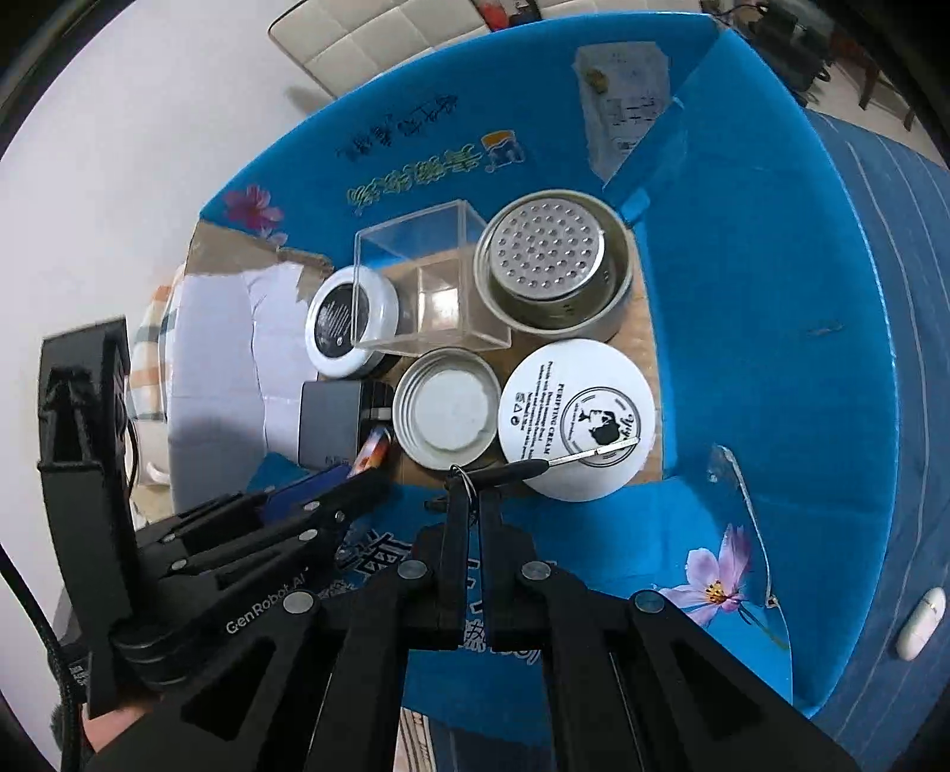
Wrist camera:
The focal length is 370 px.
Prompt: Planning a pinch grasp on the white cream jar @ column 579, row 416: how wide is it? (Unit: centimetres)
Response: 5.5 centimetres

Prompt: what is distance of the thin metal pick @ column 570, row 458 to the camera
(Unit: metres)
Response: 0.137 metres

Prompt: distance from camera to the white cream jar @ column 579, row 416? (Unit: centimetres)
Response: 13.7 centimetres

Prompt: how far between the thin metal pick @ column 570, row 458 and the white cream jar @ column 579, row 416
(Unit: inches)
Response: 0.7 inches

